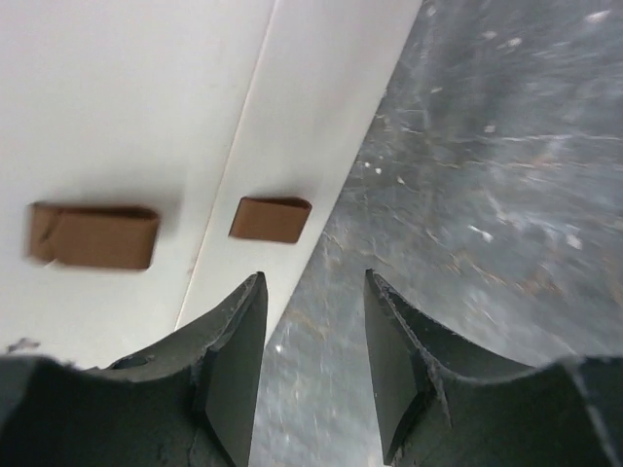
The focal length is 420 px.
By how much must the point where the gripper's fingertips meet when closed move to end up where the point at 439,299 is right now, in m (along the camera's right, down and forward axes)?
(0.056, 0.012, 0.038)

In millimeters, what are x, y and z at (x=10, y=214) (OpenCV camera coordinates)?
(-85, -5, 120)

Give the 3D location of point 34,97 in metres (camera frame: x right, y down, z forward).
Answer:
(-0.070, -0.034, 0.107)

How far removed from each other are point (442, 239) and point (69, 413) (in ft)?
0.55

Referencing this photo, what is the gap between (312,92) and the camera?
0.17 metres

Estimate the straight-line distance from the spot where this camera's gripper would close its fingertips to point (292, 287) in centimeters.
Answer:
10.1

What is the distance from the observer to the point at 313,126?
0.18m

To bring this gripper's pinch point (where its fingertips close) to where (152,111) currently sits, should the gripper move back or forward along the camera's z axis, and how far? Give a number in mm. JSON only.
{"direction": "back", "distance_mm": 20}

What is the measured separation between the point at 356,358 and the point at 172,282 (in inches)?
4.10

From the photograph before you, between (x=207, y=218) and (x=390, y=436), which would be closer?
(x=390, y=436)

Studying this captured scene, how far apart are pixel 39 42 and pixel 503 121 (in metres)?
0.15

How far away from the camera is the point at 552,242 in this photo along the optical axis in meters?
0.15

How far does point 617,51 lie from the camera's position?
0.14m

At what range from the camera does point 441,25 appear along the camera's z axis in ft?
0.58

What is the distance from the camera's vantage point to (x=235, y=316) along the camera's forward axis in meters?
0.10

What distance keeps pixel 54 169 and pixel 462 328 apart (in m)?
0.16

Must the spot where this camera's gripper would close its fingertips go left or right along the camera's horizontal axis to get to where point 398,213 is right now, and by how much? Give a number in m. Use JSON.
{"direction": "right", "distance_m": 0.040}

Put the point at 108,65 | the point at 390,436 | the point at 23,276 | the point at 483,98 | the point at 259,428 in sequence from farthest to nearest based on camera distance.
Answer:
the point at 259,428 → the point at 483,98 → the point at 23,276 → the point at 108,65 → the point at 390,436

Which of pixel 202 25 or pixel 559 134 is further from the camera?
pixel 559 134

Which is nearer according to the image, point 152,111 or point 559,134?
point 152,111

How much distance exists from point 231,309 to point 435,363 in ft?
0.18

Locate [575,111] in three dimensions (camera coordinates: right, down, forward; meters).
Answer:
(0.093, -0.043, 0.145)

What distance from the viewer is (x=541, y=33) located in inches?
5.91

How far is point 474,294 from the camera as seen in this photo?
17.6cm

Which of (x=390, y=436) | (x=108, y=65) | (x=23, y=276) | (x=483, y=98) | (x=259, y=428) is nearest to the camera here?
(x=390, y=436)

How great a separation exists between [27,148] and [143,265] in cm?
5.0

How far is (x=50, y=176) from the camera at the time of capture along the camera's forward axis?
0.396 feet
